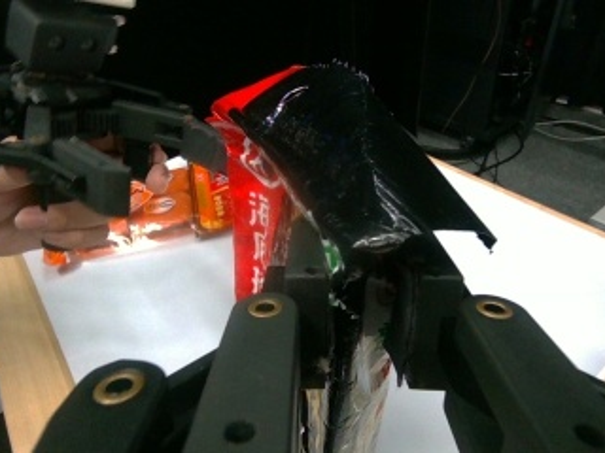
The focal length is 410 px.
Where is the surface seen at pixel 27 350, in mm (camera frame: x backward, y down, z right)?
(-402, 120, -265)

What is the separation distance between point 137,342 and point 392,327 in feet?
1.18

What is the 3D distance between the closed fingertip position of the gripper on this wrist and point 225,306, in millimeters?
321

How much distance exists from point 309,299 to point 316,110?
0.06 meters

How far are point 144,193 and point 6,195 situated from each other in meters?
0.31

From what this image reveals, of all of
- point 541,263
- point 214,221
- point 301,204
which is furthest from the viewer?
point 214,221

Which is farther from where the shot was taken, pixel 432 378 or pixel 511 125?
pixel 511 125

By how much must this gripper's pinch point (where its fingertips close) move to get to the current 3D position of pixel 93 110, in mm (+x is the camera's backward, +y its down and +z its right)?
(-113, -70, -125)

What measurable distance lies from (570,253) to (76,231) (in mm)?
455

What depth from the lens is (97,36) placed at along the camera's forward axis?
222 mm

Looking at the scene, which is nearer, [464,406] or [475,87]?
[464,406]

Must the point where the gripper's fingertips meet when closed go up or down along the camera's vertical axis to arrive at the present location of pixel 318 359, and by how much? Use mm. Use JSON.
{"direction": "down", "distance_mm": 20}

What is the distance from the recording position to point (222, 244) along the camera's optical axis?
485 mm

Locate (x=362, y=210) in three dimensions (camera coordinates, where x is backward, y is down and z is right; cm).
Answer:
(-8.5, -0.3, 1.2)

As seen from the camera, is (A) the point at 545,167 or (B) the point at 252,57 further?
(A) the point at 545,167

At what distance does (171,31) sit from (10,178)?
1.11m

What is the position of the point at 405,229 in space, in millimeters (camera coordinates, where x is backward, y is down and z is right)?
(-81, 1, 21)

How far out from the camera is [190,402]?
6.7 cm

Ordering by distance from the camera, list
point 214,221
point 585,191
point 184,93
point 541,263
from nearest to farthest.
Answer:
point 541,263 < point 214,221 < point 184,93 < point 585,191

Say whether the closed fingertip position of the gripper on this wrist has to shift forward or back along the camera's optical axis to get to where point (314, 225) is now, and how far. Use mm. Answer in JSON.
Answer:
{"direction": "back", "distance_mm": 22}

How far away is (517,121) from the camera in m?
1.70

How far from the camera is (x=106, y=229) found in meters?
0.28

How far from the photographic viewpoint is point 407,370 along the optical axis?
82 millimetres

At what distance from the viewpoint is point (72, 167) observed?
0.601 ft

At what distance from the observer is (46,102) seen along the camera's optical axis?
209 millimetres

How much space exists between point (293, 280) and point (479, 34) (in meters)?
1.57

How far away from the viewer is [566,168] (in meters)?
1.60
